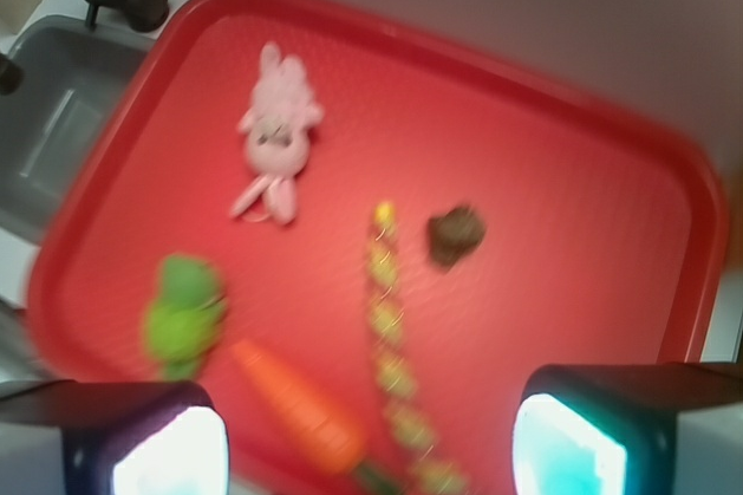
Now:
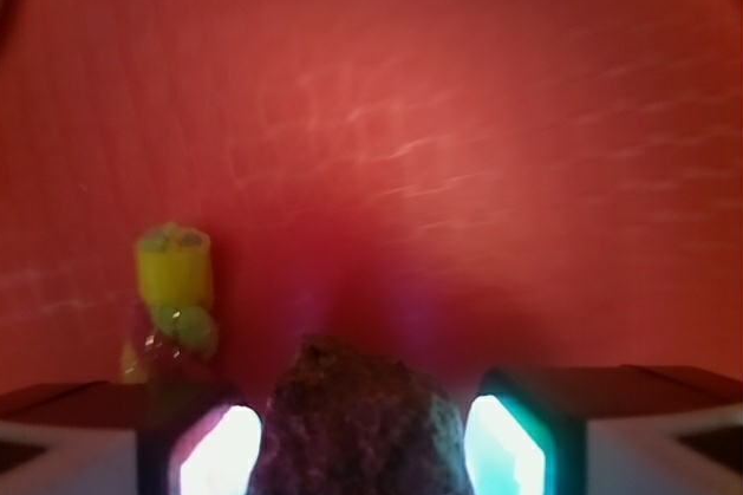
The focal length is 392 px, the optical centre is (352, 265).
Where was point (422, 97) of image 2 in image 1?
[415, 160]
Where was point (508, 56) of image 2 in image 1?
[439, 141]
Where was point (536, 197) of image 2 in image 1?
[464, 180]
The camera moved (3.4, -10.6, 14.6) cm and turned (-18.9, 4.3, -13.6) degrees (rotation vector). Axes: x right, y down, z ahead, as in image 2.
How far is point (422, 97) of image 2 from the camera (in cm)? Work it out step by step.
Same point in image 1: (415, 160)
Lens distortion: small
With the camera's turn undone = (415, 160) rotated by (18.9, -4.3, 13.6) degrees = (435, 24)
Disparity in y = 24 − 97 = -73 px
Pixels from centre = 24 − 265 = -241 px
Depth = (focal length × move down − pixels from centre × move ahead) ÷ disparity = (392 × (-10.6) − (-241) × 14.6) ÷ (-73) = (-4155.2 − (-3518.6)) ÷ (-73) = -636.6 ÷ (-73) = 8.7 cm
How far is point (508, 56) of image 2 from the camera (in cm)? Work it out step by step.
Same point in image 1: (439, 141)
Lens distortion: too large to triangulate
Depth by eye ≈ 8.5 cm
